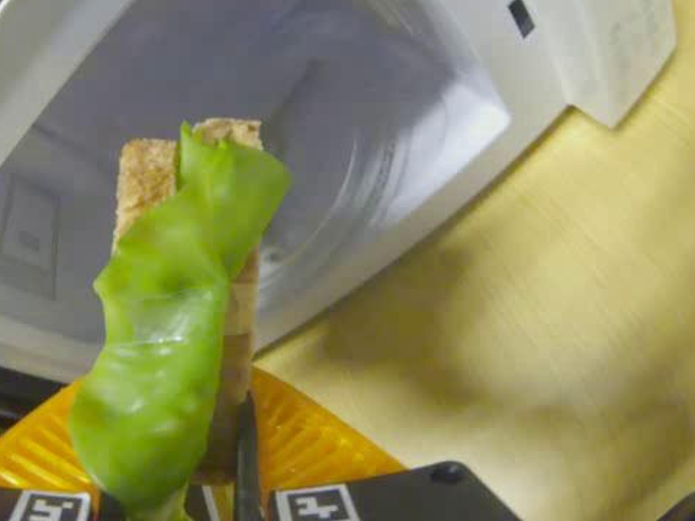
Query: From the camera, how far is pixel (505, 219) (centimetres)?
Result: 27.5 centimetres
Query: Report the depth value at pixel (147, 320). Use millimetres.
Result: 99 millimetres
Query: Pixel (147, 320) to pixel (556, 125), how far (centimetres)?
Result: 27.5 centimetres
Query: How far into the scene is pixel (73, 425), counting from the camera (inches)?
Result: 3.4 inches
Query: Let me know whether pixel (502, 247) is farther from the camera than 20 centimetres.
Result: Yes
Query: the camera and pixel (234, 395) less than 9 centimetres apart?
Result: No
